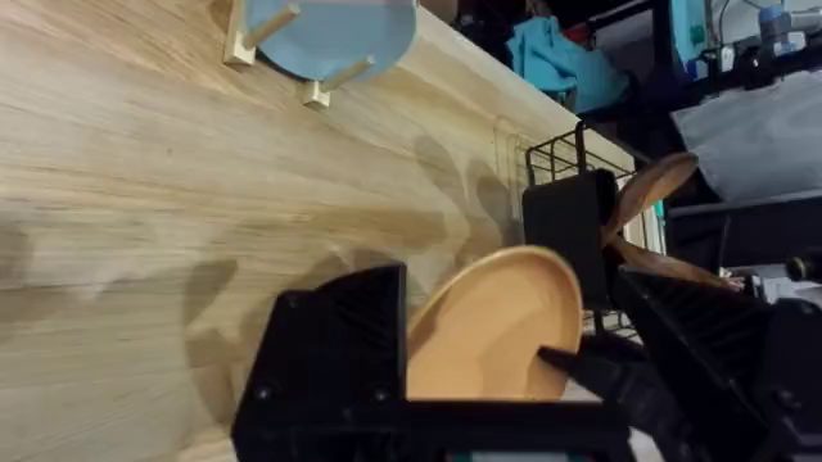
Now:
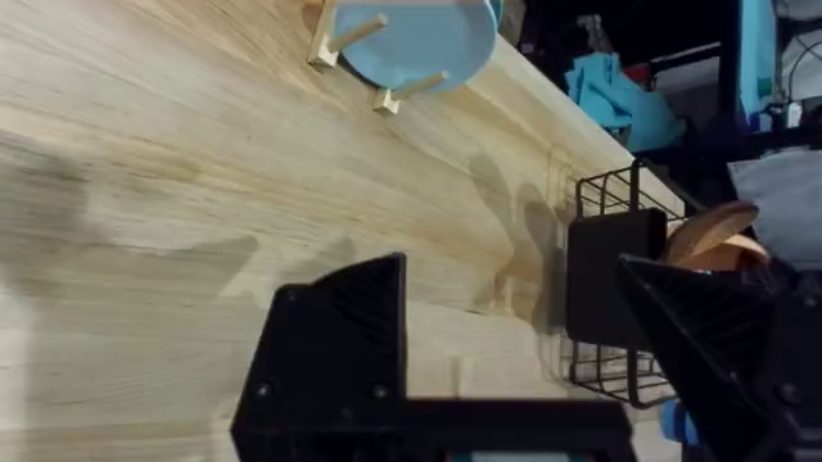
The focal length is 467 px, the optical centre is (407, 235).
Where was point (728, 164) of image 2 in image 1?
[672, 114]
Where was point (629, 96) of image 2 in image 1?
[572, 58]
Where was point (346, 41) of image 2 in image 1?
[261, 36]
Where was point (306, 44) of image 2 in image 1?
[219, 43]
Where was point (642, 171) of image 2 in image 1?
[587, 133]
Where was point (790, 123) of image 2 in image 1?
[724, 67]
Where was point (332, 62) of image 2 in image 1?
[249, 59]
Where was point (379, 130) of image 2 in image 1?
[313, 125]
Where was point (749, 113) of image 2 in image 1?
[686, 61]
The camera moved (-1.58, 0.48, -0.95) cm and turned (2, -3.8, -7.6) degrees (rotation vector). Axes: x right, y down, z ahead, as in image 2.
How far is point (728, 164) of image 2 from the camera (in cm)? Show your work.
Same point in image 1: (672, 114)
Lens distortion: small
With the camera's turn undone = (672, 114) rotated by (-2, 3.8, 7.6) degrees = (726, 166)
Disparity in x = 726 - 728 = -2 px, too small to triangulate
Depth ~ 162.3 cm
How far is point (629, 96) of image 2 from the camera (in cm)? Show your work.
Same point in image 1: (572, 58)
Lens distortion: small
With the camera's turn undone = (572, 58) rotated by (-2, 3.8, 7.6) degrees = (627, 97)
Disparity in x = 627 - 629 = -2 px, too small to triangulate
Depth ~ 221.7 cm
